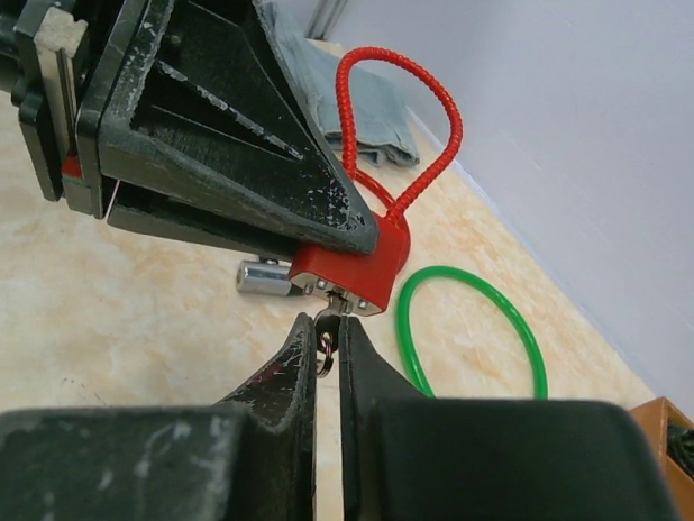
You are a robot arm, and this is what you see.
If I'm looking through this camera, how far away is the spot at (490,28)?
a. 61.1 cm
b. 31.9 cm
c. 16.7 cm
a. 61.1 cm
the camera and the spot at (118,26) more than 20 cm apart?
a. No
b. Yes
a. No
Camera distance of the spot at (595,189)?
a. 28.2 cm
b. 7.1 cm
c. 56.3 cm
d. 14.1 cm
c. 56.3 cm
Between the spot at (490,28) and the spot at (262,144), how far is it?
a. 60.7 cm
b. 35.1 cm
a. 60.7 cm
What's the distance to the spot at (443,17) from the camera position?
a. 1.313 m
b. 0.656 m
b. 0.656 m
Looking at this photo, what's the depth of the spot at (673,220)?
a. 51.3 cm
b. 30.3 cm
a. 51.3 cm
